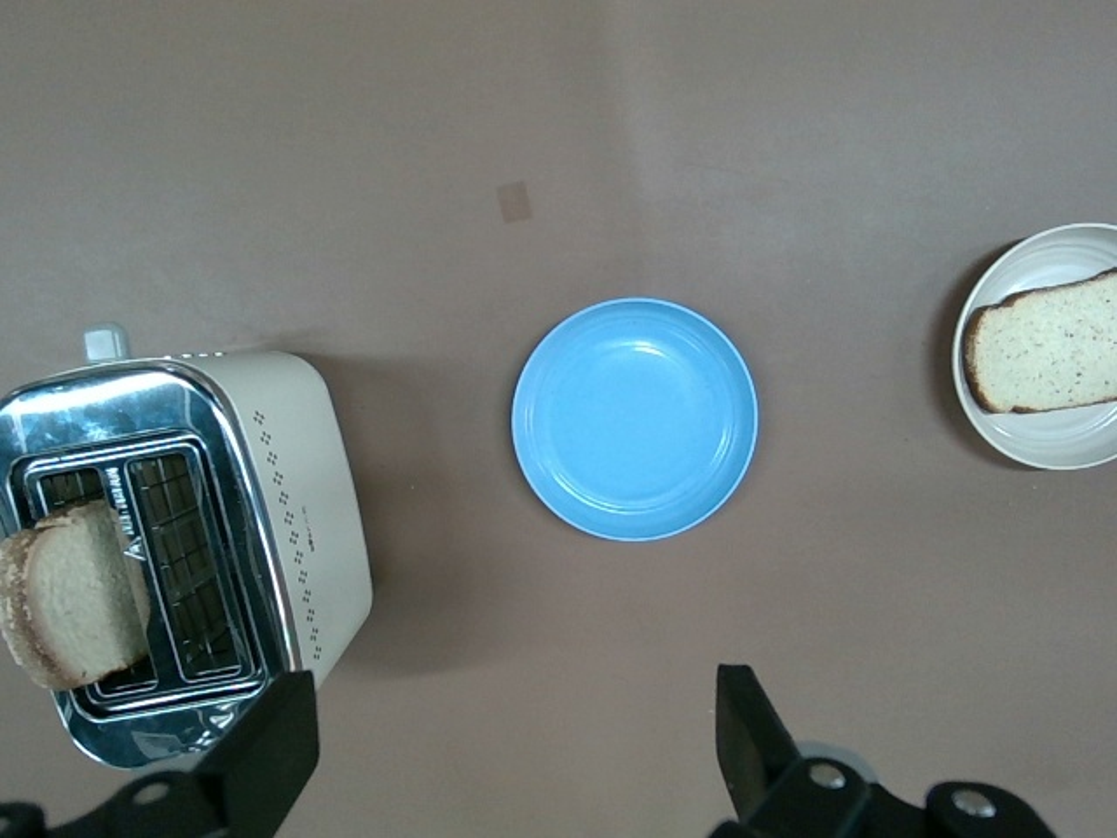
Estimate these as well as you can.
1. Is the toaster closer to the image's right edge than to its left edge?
no
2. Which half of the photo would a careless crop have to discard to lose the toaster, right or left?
left
